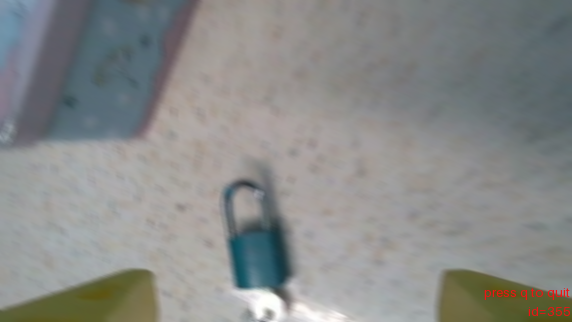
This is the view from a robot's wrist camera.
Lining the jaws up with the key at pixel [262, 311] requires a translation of 0.014 meters to the left and 0.093 meters down.
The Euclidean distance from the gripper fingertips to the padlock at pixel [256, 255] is 0.104 meters.
